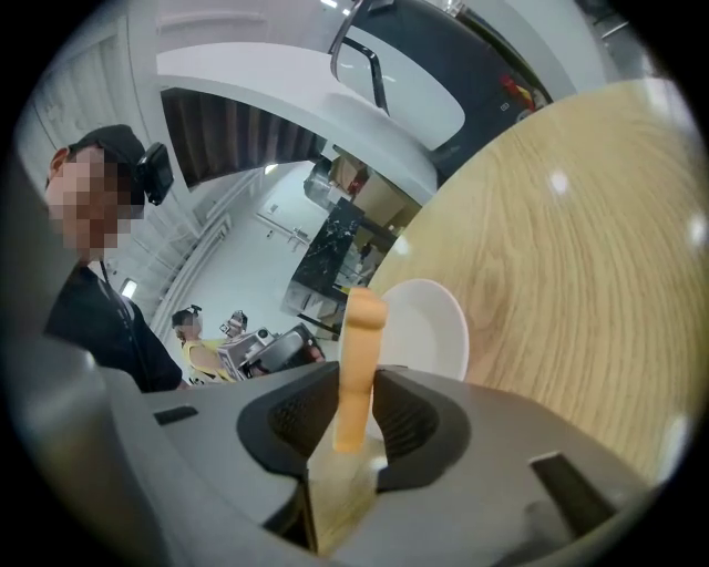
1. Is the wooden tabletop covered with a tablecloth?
No, the wood-grain surface is bare.
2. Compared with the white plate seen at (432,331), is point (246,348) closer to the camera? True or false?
False.
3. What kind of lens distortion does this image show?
Strong fisheye distortion with dark corners.
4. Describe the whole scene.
A gripper with dark, textured fingers holds an orange object near a white dish on a light wood-grain table. To the left, a person in a dark cap and dark top has a device on their head and a pixelated face, and another person in yellow is farther back. The room behind has white walls, ceiling lights, and a dark table or shelf with boxes.
